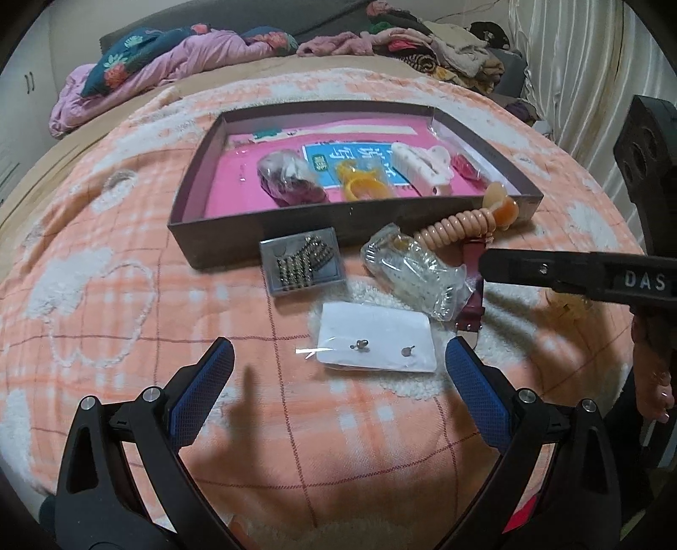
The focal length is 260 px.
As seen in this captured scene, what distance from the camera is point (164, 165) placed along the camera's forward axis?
24.1 cm

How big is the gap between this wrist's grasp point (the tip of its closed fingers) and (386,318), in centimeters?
3.3

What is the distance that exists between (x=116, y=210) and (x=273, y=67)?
89.6cm

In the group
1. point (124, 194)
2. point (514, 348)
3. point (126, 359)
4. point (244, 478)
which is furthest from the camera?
point (124, 194)

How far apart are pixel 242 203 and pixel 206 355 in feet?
0.47

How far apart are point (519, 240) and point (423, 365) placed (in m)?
0.16

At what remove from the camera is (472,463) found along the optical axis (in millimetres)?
95

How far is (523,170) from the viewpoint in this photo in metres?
0.28

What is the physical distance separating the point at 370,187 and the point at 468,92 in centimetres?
67.8

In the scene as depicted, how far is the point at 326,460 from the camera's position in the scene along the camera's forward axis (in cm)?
10.1

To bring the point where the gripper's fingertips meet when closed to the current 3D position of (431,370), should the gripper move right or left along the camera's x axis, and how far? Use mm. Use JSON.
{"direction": "right", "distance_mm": 49}

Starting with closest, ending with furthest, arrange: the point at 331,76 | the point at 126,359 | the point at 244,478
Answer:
the point at 244,478, the point at 126,359, the point at 331,76

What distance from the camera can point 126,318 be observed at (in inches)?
5.06

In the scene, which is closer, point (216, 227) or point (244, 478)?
point (244, 478)

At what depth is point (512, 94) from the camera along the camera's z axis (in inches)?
47.02

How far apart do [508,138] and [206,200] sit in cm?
51.2

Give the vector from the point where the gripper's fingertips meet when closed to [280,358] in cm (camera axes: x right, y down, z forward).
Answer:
(-3.0, 1.2, -0.1)

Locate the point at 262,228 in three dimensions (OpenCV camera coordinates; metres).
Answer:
(-0.043, -0.024, 0.145)

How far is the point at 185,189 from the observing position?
16.0 cm

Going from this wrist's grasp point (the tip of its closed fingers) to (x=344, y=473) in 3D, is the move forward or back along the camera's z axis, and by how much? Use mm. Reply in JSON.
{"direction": "back", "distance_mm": 33}

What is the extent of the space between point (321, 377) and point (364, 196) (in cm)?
13.1

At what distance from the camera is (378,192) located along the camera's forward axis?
193 mm

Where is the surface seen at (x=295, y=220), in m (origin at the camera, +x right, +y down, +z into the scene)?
(-0.024, -0.028, 0.146)

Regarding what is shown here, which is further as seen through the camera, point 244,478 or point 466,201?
point 466,201

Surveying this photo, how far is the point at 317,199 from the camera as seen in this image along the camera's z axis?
189mm

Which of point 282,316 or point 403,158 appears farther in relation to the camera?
point 403,158

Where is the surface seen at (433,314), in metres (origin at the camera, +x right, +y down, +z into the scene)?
(0.056, 0.027, 0.145)
